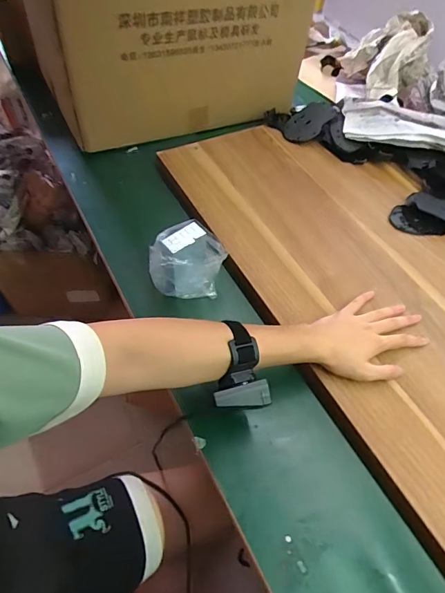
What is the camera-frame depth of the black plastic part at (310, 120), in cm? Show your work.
Opposite edges: (326, 101), (290, 142)
Physical size parallel to the image plane ≈ 11.5 cm
Size in pixels = √((326 − 290)² + (142 − 101)²) = 55 px
Focal length ≈ 400 px
Distance from the camera = focal length × physical size ÷ size in pixels = 400 × 11.5 ÷ 55 = 83.6 cm
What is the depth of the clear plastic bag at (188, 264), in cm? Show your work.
Opposite edges: (190, 219), (190, 299)
Physical size parallel to the image plane ≈ 11.9 cm
Size in pixels = 299 − 219 = 80 px
Distance from the camera = focal length × physical size ÷ size in pixels = 400 × 11.9 ÷ 80 = 59.5 cm
